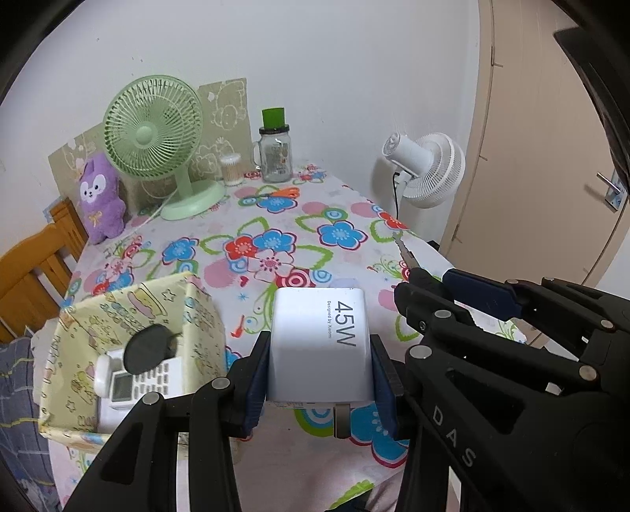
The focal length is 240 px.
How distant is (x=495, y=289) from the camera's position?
0.328ft

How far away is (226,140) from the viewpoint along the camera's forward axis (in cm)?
55.2

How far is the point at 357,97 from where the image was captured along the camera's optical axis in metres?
0.619

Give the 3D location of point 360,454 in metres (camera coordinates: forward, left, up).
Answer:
(0.174, -0.039, -0.162)

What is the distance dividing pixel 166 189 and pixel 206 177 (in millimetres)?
121

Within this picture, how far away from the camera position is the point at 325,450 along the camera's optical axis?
17.8cm

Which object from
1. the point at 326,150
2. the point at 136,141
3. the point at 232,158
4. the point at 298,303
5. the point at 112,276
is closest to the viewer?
the point at 298,303

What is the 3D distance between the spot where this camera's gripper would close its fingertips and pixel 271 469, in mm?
149

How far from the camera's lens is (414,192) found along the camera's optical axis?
73.5 centimetres

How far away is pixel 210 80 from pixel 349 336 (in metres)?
0.666

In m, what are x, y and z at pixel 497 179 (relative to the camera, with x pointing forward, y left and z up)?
(0.850, -0.862, 0.461)

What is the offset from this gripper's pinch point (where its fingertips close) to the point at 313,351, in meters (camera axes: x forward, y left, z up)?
(-0.031, 0.001, 0.003)

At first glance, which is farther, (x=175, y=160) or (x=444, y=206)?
(x=444, y=206)

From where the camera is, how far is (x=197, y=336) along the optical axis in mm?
167

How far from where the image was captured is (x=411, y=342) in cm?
25.8

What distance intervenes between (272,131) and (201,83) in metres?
0.252

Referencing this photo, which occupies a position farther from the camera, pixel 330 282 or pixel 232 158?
pixel 232 158

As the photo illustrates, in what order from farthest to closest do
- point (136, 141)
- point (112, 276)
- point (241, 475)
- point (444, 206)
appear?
point (444, 206) > point (112, 276) > point (136, 141) > point (241, 475)

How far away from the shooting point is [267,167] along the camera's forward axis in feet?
1.757

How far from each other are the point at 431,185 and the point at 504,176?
1.837 ft

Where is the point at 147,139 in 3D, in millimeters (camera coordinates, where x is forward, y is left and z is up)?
(293, 294, 235)

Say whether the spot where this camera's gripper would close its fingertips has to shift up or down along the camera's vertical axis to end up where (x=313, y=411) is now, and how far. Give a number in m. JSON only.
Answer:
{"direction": "down", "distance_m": 0.095}

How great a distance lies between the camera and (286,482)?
0.507ft

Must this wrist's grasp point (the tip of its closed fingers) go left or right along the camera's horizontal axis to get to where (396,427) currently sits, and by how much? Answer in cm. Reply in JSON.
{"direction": "right", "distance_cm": 2.3}

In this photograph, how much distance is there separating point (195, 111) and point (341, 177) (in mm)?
584

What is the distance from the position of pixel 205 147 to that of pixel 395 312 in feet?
1.992

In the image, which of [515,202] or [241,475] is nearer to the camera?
[241,475]
